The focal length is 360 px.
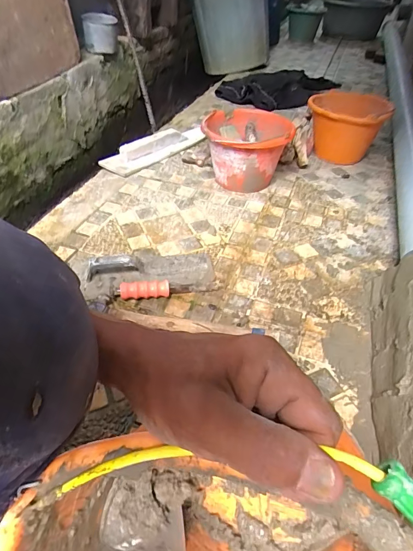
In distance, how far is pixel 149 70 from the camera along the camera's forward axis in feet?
5.306

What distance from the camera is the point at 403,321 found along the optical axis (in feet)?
1.802

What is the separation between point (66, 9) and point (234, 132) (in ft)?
2.146

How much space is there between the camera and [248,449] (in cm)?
16.0

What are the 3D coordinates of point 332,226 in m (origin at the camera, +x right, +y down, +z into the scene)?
(0.318, -0.123, 0.892)

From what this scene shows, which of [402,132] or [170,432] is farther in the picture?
[402,132]

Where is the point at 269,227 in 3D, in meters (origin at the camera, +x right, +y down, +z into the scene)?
(0.155, -0.118, 0.878)

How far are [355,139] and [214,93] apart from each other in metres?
0.804

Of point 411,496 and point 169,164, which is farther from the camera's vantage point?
point 169,164

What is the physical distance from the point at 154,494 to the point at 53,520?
108mm

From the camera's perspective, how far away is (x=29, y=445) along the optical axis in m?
0.143

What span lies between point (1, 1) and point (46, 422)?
3.793ft

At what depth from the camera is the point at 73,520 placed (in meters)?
0.297

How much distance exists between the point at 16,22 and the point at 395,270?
112.7 cm

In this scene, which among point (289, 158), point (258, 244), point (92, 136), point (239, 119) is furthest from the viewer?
point (92, 136)

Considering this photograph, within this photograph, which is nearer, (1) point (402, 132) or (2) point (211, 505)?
(2) point (211, 505)

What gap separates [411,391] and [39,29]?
1.251 m

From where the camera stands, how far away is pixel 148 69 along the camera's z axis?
159.3 cm

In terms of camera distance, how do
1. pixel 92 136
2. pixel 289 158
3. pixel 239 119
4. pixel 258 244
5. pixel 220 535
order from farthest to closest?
pixel 92 136 → pixel 289 158 → pixel 239 119 → pixel 258 244 → pixel 220 535

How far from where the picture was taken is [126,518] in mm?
332

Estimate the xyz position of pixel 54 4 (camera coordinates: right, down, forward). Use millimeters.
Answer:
(-444, -795, 1041)

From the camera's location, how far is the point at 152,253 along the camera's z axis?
2.589ft

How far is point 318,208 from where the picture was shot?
0.952 m
